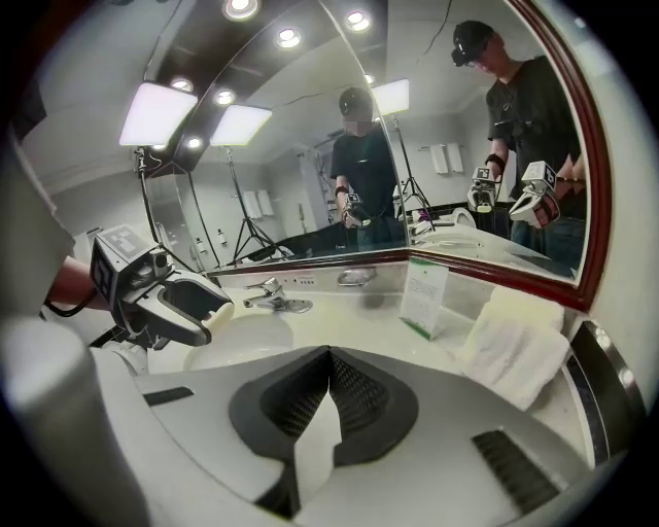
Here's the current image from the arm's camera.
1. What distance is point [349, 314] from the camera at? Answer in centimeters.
about 41.3 cm
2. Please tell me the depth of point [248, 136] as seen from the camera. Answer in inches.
about 32.9 in
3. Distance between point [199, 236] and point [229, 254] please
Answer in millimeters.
about 377 mm
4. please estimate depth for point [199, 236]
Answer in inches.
about 51.3 in
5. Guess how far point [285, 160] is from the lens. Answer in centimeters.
about 186.8 cm
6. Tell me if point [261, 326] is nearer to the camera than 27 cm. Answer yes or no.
no
